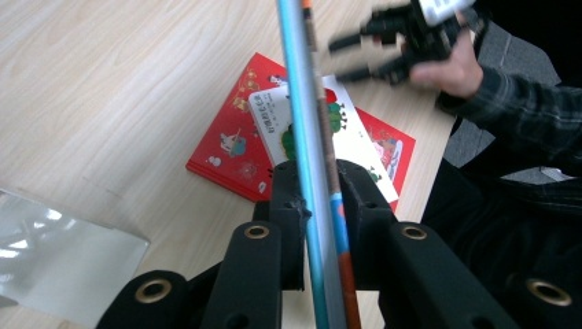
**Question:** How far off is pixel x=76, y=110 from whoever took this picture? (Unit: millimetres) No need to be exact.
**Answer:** 318

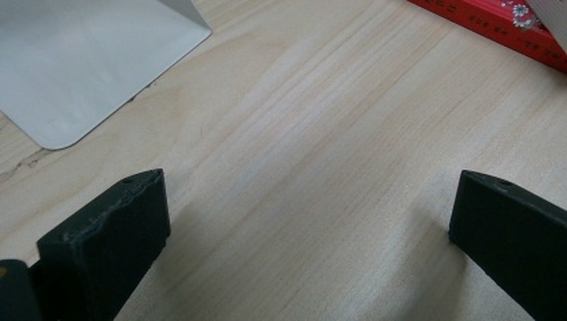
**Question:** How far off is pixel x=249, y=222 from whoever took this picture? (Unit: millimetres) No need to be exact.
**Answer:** 98

